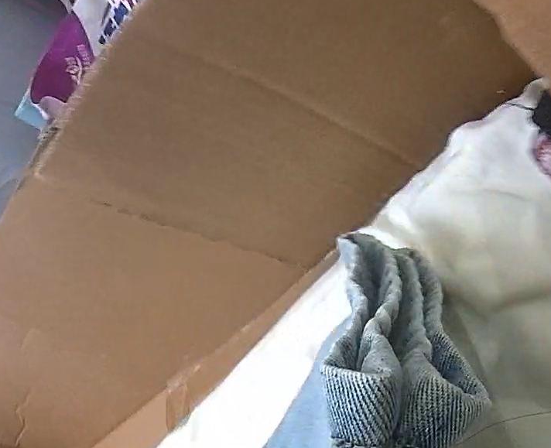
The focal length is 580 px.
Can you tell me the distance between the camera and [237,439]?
0.365m

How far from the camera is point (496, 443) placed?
0.715 feet

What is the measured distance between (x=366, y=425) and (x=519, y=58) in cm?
22.7

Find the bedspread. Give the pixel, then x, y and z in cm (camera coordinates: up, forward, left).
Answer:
[549, 306], at (-3.3, 22.0, -11.5)

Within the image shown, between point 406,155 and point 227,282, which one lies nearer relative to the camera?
point 406,155

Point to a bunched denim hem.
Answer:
(396, 367)

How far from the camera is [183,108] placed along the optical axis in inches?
11.17

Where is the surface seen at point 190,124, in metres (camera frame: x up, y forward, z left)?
(0.051, 0.291, 0.044)

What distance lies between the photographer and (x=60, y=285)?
15.18 inches

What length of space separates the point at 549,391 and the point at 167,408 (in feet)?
1.200

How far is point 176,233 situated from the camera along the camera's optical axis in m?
0.348

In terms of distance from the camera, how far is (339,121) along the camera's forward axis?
0.295 metres

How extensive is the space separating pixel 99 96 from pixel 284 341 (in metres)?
0.195

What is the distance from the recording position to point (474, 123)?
11.22 inches

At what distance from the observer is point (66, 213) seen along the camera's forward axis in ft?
1.083

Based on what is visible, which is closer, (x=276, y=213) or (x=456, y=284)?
(x=456, y=284)

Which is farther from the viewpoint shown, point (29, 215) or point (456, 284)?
point (29, 215)

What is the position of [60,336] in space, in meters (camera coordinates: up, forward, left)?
(-0.082, 0.428, 0.173)

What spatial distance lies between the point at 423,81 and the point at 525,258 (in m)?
0.103
